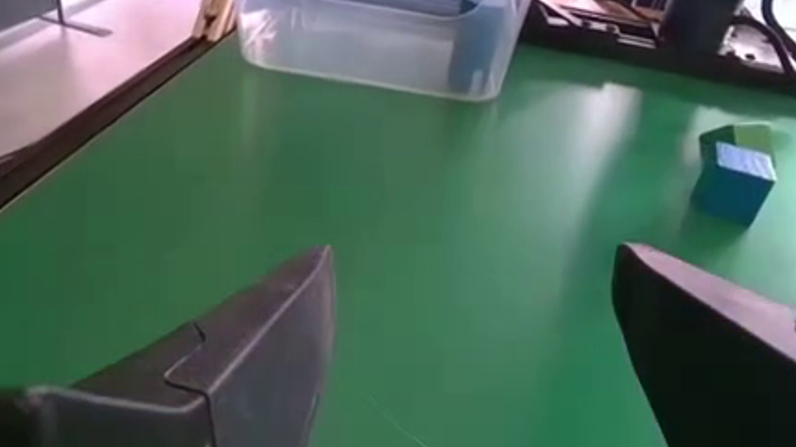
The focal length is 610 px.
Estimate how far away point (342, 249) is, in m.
0.268
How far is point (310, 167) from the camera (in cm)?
31.8
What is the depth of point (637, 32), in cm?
51.8
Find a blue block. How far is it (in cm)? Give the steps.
Position in the image: (737, 178)
Opposite edges: (723, 218), (747, 148)
Size in pixels = sqrt((747 - 723)^2 + (218 - 148)^2) = 74 px
Actual size: about 4.0 cm
Distance from the camera = focal length * actual size / size in pixels = 610 * 4.0 / 74 = 33.0 cm
